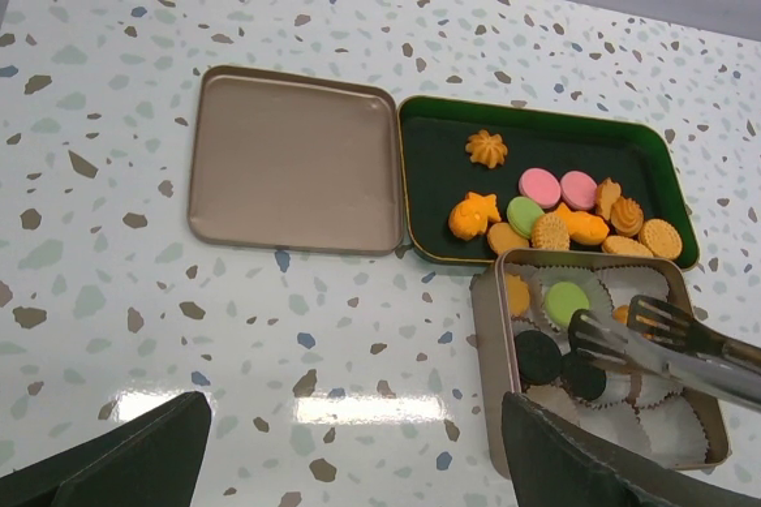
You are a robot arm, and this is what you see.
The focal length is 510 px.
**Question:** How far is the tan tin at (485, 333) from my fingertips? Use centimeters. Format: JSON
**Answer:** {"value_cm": 30.0}

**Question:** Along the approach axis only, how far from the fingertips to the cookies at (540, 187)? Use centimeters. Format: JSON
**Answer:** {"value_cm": 35.6}

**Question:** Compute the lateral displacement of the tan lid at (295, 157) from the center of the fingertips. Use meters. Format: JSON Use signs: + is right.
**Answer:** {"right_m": -0.069}

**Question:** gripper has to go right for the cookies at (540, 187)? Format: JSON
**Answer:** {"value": true}

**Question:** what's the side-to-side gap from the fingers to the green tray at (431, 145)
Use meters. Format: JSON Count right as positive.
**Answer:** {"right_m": 0.062}

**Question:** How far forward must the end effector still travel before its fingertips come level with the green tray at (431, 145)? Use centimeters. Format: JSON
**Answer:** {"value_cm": 38.8}

